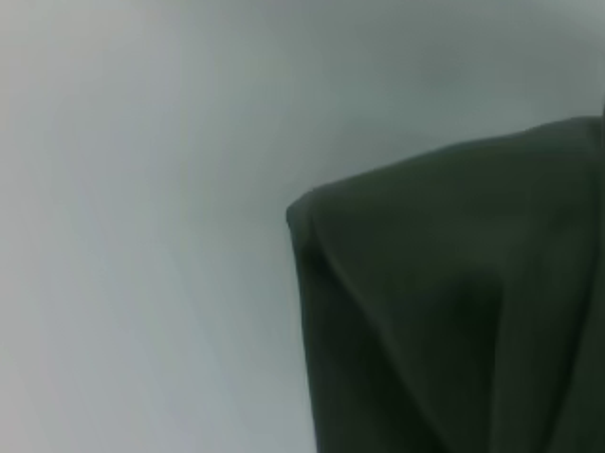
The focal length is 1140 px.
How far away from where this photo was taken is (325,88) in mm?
282

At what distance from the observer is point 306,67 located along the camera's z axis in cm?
28.3

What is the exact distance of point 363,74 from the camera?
28.3 cm

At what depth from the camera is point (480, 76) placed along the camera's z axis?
11.30 inches

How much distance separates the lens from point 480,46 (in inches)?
11.39

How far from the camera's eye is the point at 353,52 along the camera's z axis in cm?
28.5
